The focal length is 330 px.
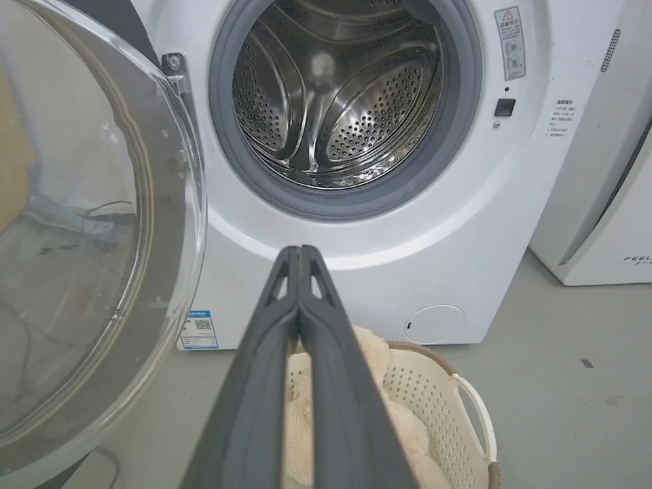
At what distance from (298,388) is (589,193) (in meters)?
0.76

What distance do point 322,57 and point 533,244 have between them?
76.5 cm

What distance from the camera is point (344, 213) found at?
19.94 inches

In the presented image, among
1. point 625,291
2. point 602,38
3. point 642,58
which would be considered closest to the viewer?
point 602,38

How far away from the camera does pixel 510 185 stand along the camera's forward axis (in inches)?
18.60

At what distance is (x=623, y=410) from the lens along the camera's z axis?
1.980 ft

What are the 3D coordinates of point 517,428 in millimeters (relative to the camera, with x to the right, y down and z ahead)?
(325, 314, 575)

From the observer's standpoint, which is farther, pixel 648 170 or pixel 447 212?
pixel 648 170

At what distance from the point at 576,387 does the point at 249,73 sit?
91.7cm

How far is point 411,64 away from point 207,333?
0.67 metres

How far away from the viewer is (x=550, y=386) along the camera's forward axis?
2.108ft

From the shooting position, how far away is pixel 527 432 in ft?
1.86

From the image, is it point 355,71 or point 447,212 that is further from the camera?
point 355,71

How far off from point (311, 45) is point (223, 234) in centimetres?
46.5

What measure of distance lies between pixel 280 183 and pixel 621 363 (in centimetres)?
77.6

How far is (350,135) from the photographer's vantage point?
0.79m

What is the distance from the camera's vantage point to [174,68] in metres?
0.37

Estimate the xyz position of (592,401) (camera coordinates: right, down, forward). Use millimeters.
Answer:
(490, 289, 619)

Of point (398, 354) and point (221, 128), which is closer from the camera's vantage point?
point (221, 128)

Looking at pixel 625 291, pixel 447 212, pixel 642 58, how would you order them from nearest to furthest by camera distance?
pixel 447 212, pixel 642 58, pixel 625 291

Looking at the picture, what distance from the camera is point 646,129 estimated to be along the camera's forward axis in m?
0.63

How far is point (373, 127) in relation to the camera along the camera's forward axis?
75.5 cm

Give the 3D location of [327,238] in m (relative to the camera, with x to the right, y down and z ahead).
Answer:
(0.001, -0.010, 0.524)
